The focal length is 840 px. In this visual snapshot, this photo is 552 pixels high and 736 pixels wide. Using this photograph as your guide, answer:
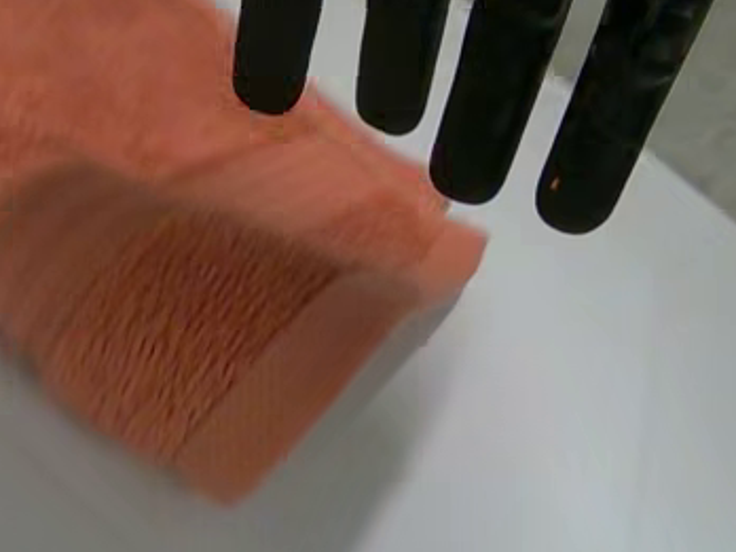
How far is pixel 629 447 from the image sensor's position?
0.287 m

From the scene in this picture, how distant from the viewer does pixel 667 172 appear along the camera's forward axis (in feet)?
1.985

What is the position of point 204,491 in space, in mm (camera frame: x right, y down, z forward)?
(-34, 45, 168)

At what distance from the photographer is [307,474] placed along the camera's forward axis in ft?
0.626

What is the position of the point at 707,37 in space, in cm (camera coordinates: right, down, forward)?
(22.4, -15.9, 58.6)

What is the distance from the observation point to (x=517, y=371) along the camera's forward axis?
0.276 m

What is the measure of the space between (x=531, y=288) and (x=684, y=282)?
0.154 m

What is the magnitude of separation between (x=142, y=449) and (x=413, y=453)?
79mm

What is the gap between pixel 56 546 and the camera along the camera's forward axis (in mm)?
143

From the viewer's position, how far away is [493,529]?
0.715ft

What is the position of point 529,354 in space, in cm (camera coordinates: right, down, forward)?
(5.4, 2.7, 28.8)

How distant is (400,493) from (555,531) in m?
0.054

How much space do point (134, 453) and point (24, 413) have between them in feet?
0.077

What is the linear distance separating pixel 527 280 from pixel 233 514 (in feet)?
0.631

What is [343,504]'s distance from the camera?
0.191 m

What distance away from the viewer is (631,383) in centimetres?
32.2

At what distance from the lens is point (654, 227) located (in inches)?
19.36
